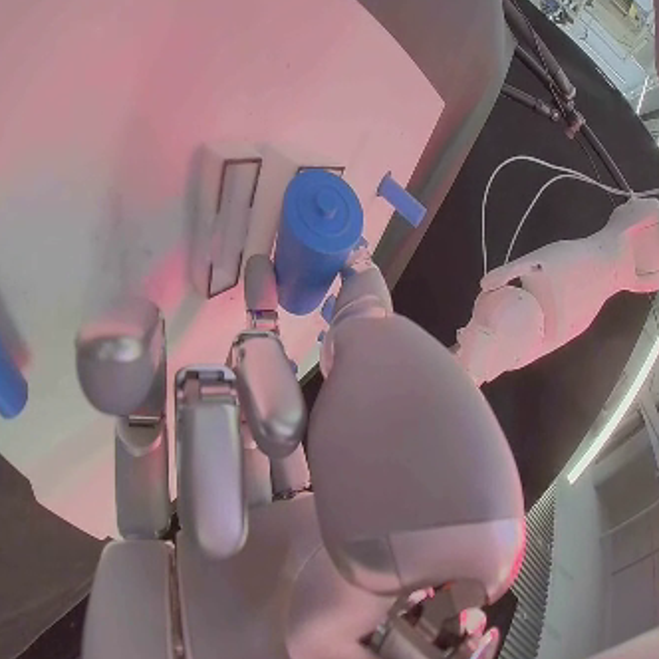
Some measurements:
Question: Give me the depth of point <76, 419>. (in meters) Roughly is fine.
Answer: 0.09 m.

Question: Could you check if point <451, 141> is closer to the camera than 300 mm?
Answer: no

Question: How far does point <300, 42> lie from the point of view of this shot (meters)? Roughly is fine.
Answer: Somewhere near 0.09 m.

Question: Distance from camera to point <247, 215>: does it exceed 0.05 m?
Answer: yes

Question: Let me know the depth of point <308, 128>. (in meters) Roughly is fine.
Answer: 0.12 m.

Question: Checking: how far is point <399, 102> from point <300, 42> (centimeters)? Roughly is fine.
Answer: Straight line: 12 cm.

